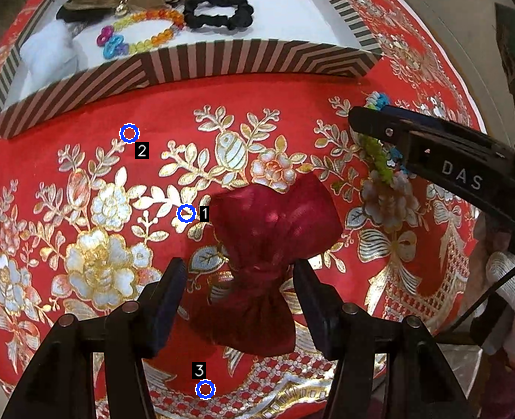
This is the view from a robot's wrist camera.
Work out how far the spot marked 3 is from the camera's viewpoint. It's about 0.113 m away.
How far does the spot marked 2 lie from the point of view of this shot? Depth: 0.125 m.
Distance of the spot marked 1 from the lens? Somewhere near 0.127 m.
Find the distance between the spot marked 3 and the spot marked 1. About 0.117 m.
